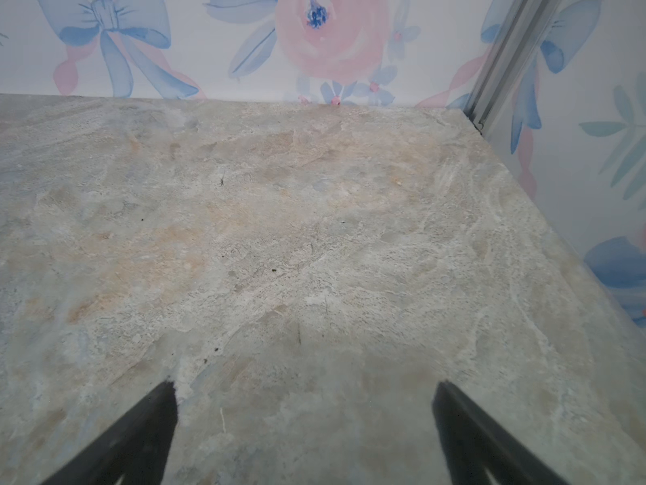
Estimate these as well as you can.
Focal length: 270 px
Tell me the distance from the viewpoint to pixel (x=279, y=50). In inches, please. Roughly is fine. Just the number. 14
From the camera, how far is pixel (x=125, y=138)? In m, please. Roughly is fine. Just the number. 0.29
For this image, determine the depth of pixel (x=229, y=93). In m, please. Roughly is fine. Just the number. 0.38
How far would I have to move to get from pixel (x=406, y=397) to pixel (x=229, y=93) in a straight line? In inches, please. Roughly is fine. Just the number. 16
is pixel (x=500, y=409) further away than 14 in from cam No
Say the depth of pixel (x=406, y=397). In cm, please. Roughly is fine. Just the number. 16
